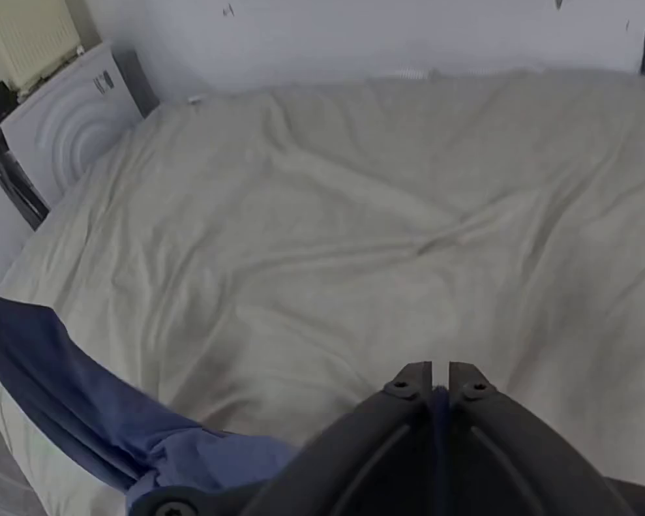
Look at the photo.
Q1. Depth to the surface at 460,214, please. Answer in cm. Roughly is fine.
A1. 48 cm.

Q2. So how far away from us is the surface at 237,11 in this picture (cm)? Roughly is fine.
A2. 103 cm.

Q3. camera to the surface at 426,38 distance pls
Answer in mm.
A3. 828 mm.

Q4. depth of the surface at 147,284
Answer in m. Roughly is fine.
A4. 0.63 m.

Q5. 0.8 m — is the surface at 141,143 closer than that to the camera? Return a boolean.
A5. False

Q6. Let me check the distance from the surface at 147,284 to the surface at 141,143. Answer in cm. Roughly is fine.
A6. 71 cm.

